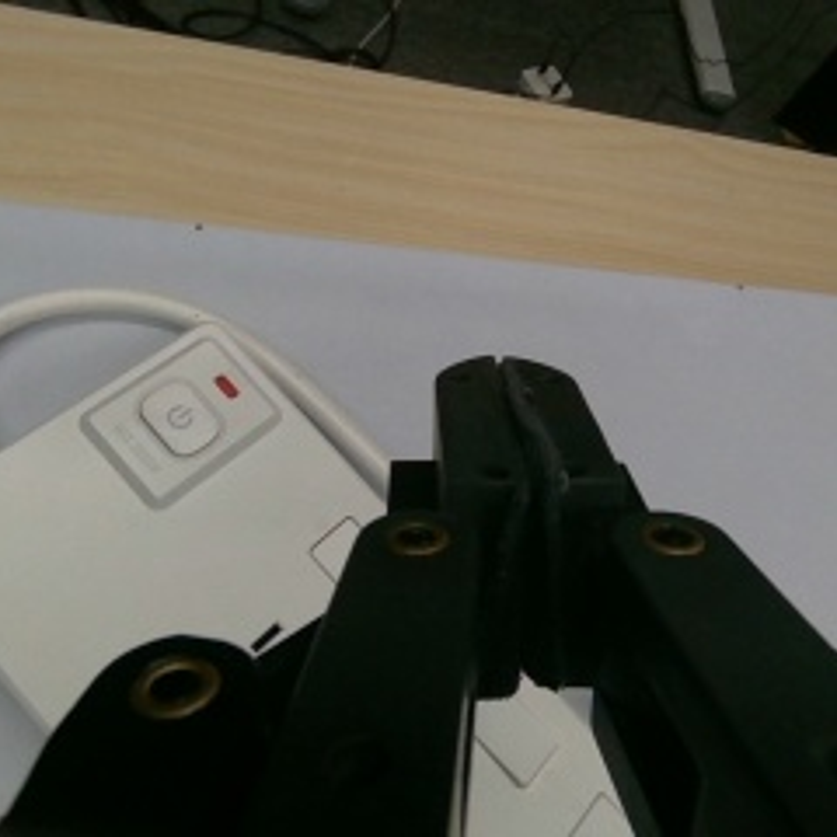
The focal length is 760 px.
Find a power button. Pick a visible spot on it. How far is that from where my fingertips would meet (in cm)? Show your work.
Where the fingertips would meet: pixel (514, 432), depth ≈ 11.2 cm
Power button: pixel (176, 413), depth ≈ 17.8 cm
Ahead = object depth - fingertip depth = 17.8 - 11.2 = 6.6 cm
Right of the fingertips ≈ -7.4 cm
Down from the fingertips ≈ -0.3 cm
Total distance = sqrt(ahead^2 + right^2 + down^2) = sqrt(6.6^2 + (-7.4)^2 + (-0.3)^2) = 9.9 cm
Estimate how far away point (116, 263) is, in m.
0.22
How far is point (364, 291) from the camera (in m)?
0.24
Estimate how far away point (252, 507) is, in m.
0.18
